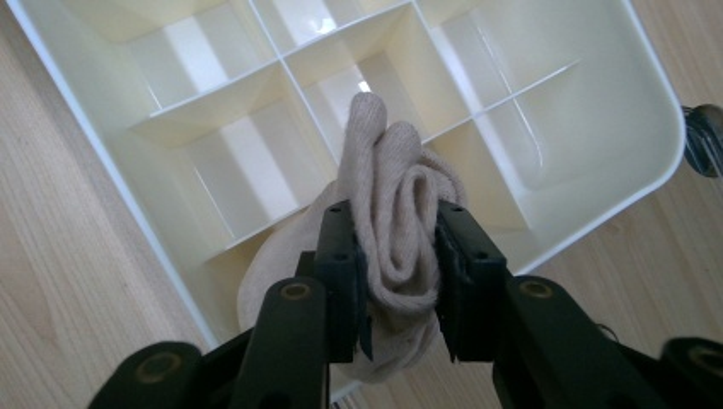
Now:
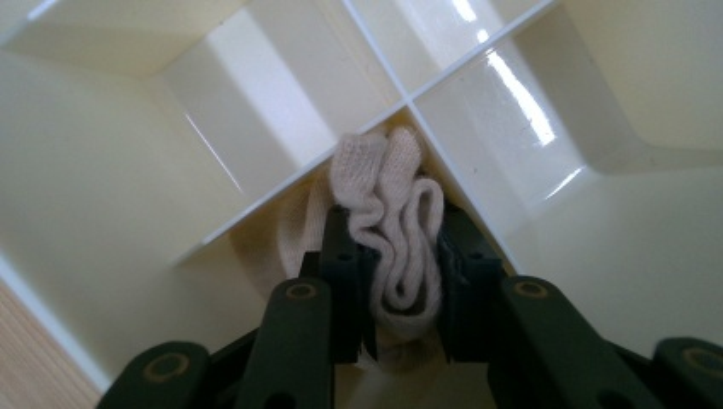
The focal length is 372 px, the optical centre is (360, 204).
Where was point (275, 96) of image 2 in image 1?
[260, 170]
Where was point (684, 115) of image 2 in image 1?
[490, 206]
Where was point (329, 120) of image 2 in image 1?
[294, 189]
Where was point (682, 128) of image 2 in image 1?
[490, 214]
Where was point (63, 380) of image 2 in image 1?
[34, 383]
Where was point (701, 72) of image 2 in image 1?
[491, 186]
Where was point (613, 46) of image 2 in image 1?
[458, 167]
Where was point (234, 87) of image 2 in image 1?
[233, 162]
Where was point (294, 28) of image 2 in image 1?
[278, 131]
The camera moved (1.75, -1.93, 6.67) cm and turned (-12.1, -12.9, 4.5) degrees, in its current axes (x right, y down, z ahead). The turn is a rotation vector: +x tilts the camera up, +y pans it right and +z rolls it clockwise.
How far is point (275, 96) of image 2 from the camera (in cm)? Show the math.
Same point in image 1: (260, 170)
Lens distortion: small
With the camera's turn undone = (260, 170) rotated by (12.1, 12.9, -4.5) degrees = (339, 95)
Parallax in x = 339 - 275 = 64 px
Pixels from centre = 339 - 360 = -21 px
Depth = (focal length * move right - pixels from centre * move ahead) / parallax = (372 * 1.75 - (-21) * 6.67) / 64 = (651 - (-140.07)) / 64 = 791.07 / 64 = 12.4 cm
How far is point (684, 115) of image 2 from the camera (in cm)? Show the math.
Same point in image 1: (490, 206)
Lens distortion: small
With the camera's turn undone = (490, 206) rotated by (12.1, 12.9, -4.5) degrees = (596, 106)
Parallax in x = 596 - 684 = -88 px
Pixels from centre = 596 - 360 = 236 px
Depth = (focal length * move right - pixels from centre * move ahead) / parallax = (372 * 1.75 - 236 * 6.67) / (-88) = (651 - 1574.12) / (-88) = -923.12 / (-88) = 10.5 cm
